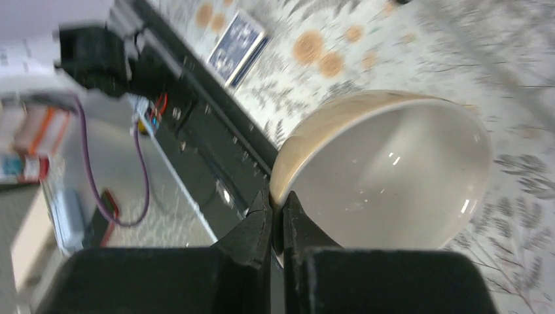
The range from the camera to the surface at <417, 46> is 10.6 inches.
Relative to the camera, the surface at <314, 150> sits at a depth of 4.4 inches.
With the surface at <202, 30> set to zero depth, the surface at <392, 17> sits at -6.5 inches.
